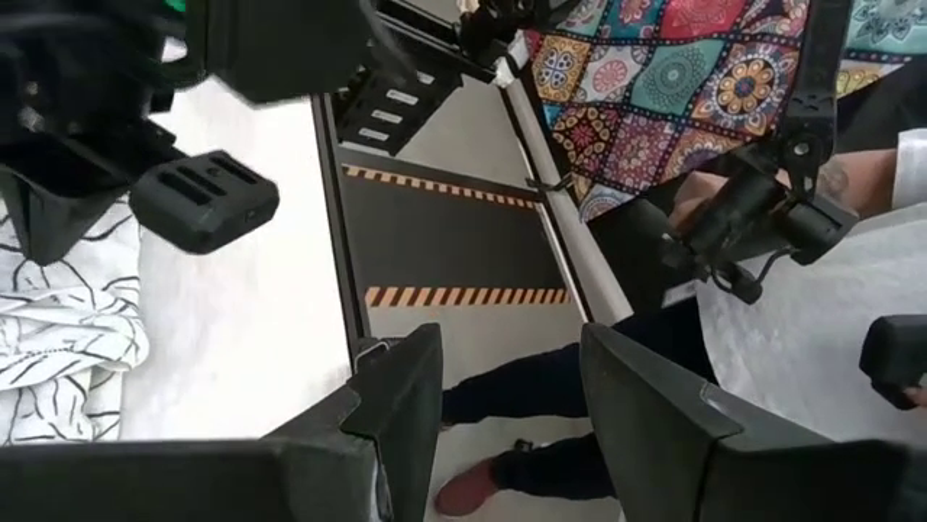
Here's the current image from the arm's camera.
To be level with the cloth at [73, 332], the gripper must still advance 12 centimeters.
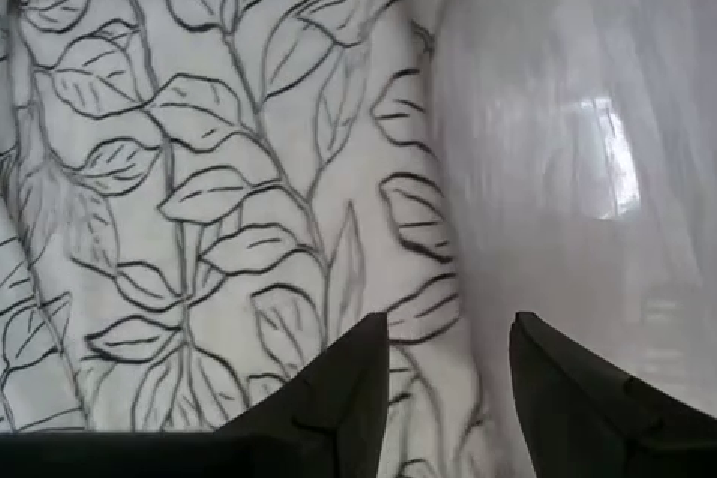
To be level with the cloth at [180, 201], the gripper must still advance 9 centimeters.
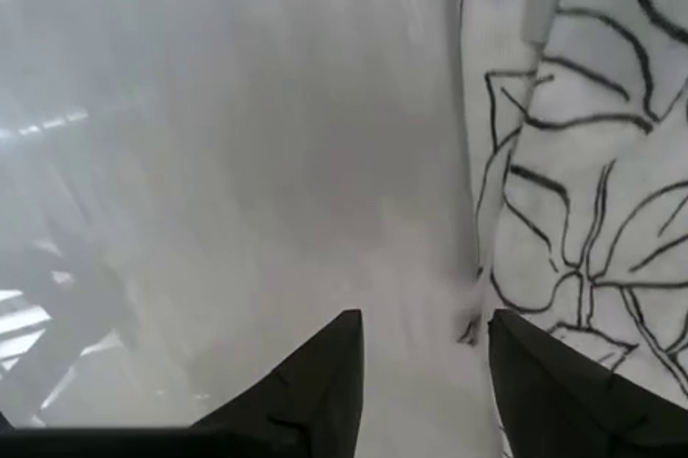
To be level with the leaf-print cloth at [670, 173], the gripper must still advance 1 centimeter.
